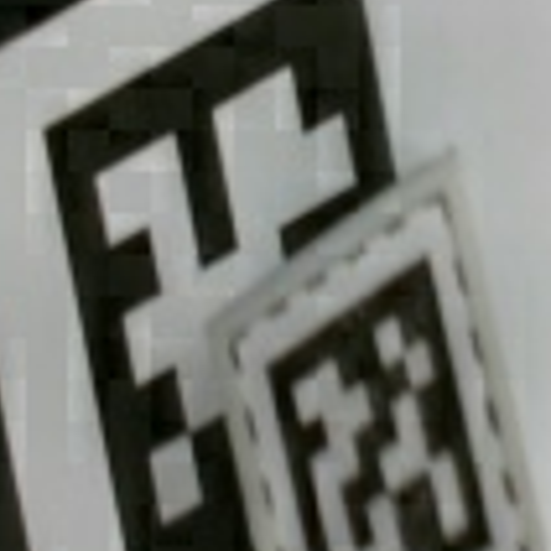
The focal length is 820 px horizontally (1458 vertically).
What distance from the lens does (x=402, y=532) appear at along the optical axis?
0.300 ft

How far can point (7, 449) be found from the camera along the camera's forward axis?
126 millimetres

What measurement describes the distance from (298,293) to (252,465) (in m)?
0.012

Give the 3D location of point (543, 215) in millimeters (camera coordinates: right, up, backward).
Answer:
(39, 5, -117)

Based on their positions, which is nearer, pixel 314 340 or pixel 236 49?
pixel 314 340

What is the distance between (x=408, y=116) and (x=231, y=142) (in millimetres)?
26

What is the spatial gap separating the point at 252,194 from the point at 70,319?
0.029m

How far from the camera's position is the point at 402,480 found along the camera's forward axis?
92 mm

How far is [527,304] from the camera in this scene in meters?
0.118

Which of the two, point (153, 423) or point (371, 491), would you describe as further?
point (153, 423)

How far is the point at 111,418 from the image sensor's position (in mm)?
125

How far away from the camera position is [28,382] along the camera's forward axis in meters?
0.126

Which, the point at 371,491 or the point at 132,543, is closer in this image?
the point at 371,491

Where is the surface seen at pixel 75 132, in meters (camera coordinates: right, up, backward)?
(-0.029, 0.012, -0.125)

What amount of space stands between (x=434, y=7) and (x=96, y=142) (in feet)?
0.167

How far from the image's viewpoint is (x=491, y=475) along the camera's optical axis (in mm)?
91

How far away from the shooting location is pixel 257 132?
0.122 m

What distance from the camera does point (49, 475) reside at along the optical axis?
126 mm

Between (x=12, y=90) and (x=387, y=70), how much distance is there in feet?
0.179

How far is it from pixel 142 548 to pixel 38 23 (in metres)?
0.046

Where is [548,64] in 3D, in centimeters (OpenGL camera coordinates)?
(4.0, 1.7, -11.7)
